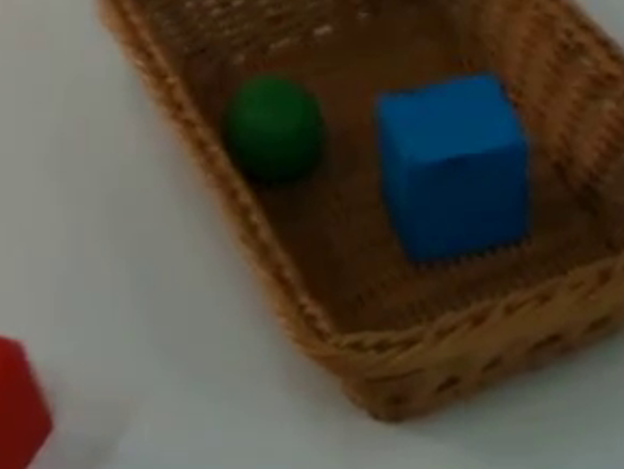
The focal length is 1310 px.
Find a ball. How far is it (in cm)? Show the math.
Position in the image: (273, 124)
Edge pixels: (273, 76), (273, 182)
Size in the image = 182 − 76 = 106 px
True size ≈ 4.5 cm
Distance = focal length × true size ÷ size in the image = 1310 × 4.5 ÷ 106 = 55.6 cm
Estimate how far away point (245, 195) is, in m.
0.50
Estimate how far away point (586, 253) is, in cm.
55.3
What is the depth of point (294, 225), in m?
0.57
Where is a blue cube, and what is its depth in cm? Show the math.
Position in the image: (452, 137)
Edge pixels: (438, 82), (470, 252)
Size in the image = √((470 − 438)² + (252 − 82)²) = 173 px
True size ≈ 6.9 cm
Distance = focal length × true size ÷ size in the image = 1310 × 6.9 ÷ 173 = 52.2 cm
